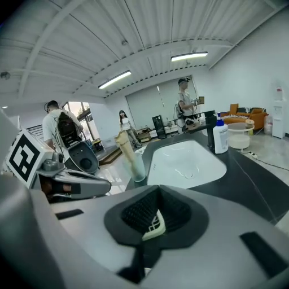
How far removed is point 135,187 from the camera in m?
0.289

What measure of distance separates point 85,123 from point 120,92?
2.630 metres

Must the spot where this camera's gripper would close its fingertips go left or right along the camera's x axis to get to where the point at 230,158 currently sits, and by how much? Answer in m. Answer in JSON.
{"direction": "right", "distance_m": 0.294}

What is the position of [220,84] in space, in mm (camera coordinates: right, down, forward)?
(2957, -2449, 2136)

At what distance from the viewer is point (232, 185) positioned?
131 mm

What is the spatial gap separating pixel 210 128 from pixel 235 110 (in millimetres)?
3350

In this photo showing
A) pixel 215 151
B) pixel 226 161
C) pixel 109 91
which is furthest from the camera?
pixel 109 91

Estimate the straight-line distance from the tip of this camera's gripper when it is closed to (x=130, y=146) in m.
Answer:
0.177

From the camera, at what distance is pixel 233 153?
22.4cm

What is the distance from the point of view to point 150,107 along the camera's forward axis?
3830 millimetres

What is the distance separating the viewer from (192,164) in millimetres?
451

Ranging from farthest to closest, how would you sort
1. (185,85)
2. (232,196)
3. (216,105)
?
1. (216,105)
2. (185,85)
3. (232,196)

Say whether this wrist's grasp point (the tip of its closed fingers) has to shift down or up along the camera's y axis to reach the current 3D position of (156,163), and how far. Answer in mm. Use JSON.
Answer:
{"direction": "down", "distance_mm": 55}

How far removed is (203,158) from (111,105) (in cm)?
471.0

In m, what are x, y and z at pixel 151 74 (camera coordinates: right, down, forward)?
(0.197, -2.991, 3.047)

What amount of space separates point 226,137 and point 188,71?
4362 mm

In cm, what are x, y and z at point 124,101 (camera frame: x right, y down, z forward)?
(-99.1, -205.5, 391.5)

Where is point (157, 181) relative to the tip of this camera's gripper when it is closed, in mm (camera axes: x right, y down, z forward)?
(41, 105, 233)

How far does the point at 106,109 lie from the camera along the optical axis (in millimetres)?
4171

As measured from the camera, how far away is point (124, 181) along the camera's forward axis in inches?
64.58

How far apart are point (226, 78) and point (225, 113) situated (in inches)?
54.95

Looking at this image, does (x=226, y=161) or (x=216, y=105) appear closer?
(x=226, y=161)

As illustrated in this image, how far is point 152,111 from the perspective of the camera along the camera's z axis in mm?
3840

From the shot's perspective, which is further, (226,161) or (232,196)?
(226,161)

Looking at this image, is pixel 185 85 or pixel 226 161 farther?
pixel 185 85

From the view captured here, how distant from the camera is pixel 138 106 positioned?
154.91 inches

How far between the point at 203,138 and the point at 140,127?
3902 mm
